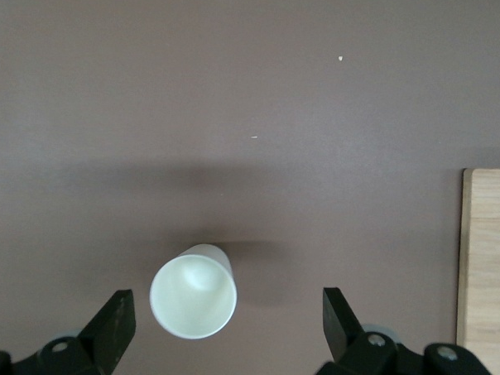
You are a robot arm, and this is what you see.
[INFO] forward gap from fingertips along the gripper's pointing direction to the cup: 18.3 centimetres
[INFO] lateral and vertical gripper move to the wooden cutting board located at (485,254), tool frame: 26.1 centimetres to the right, 4.1 centimetres down
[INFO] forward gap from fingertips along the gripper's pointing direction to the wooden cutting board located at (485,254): 16.4 centimetres
